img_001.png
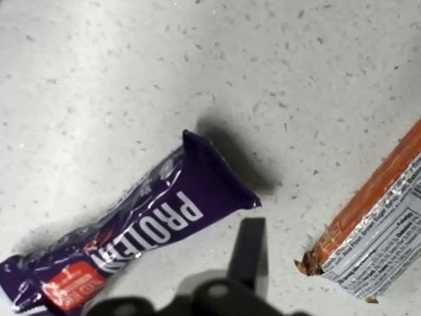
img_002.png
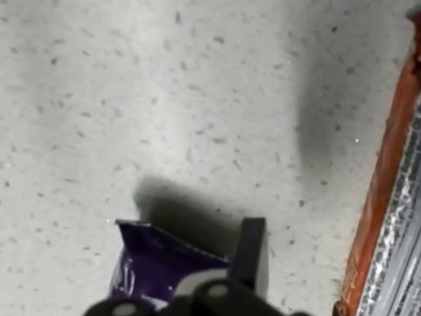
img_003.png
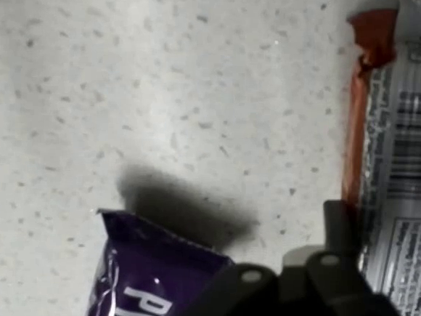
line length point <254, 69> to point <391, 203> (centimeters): 5.6
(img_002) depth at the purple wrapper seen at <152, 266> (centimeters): 18.1
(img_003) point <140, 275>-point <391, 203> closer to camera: point <391, 203>
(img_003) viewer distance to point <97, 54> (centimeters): 16.9
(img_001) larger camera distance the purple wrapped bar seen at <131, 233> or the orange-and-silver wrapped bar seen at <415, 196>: purple wrapped bar
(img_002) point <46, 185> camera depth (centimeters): 20.2
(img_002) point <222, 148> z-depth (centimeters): 18.0
